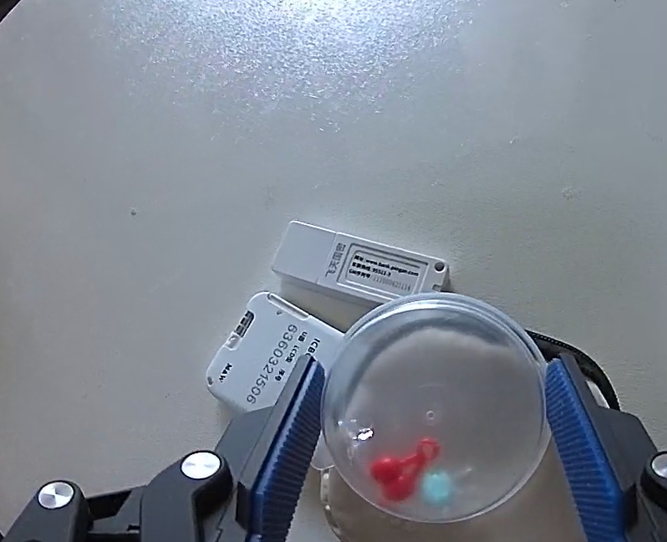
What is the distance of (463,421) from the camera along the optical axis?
0.402 feet

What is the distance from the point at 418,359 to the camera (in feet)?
0.43

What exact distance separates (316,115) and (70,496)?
0.554 ft

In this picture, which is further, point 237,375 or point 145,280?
point 145,280

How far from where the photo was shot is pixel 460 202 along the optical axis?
0.570 feet

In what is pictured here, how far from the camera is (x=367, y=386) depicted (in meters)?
0.13

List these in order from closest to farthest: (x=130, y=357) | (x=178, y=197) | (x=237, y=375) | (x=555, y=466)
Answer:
(x=555, y=466) < (x=237, y=375) < (x=130, y=357) < (x=178, y=197)

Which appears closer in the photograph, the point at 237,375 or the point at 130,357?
the point at 237,375

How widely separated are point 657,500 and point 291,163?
0.554ft

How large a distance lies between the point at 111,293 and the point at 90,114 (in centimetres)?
10.8

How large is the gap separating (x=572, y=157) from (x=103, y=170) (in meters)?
0.20

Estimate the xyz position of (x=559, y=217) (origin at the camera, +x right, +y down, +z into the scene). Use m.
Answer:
(0.077, -0.018, 0.163)

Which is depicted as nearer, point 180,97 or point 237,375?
point 237,375

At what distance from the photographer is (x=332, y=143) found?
196mm

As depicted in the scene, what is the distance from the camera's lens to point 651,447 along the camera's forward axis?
7.6cm

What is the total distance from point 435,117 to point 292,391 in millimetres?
127

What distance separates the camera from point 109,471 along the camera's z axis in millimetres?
170

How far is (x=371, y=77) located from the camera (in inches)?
8.06

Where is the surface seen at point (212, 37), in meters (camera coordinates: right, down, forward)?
(-0.066, -0.117, 0.241)

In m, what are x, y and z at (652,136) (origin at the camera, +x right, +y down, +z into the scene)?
(0.120, -0.051, 0.164)

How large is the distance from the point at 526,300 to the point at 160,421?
0.13 m

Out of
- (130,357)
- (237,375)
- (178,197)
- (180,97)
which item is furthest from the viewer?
(180,97)

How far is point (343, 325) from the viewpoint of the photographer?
0.551ft
